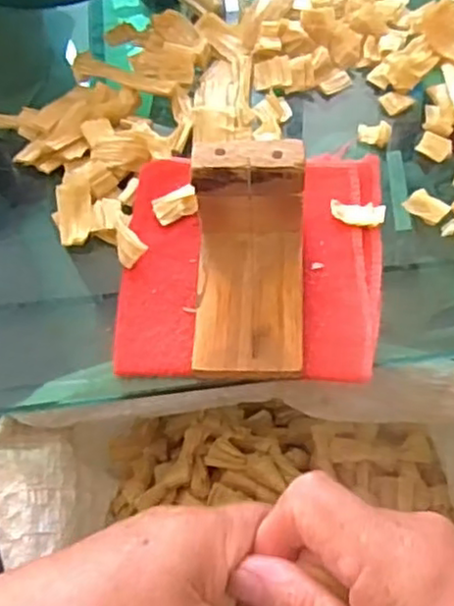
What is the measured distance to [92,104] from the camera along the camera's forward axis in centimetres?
47.7

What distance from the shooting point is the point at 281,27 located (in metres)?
0.490

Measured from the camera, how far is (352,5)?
0.499m

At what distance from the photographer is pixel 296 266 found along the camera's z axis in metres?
0.395

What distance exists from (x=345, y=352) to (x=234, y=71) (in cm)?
23.2

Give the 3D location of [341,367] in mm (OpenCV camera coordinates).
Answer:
(64, 35, 382)

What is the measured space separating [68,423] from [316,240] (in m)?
0.188

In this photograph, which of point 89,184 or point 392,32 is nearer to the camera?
point 89,184

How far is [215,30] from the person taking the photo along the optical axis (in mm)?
508

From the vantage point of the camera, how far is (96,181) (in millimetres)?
449

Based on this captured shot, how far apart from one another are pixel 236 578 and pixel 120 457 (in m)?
0.271

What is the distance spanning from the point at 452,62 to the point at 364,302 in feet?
0.660

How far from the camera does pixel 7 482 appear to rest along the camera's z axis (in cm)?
40.1

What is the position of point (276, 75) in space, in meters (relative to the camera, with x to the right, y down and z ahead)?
(0.035, -0.163, 0.482)

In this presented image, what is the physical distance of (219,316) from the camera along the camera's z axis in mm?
387

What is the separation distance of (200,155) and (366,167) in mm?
132

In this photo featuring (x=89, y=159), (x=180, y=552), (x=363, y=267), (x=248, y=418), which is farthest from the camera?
(x=248, y=418)

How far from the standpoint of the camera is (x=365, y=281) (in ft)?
1.335

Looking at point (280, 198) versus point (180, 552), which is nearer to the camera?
point (180, 552)

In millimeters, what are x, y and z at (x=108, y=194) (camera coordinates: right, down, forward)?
(-78, -72, 453)

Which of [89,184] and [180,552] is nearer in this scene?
[180,552]

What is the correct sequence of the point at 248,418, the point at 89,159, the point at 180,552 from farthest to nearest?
the point at 248,418 > the point at 89,159 > the point at 180,552

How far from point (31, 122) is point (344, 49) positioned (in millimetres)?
230
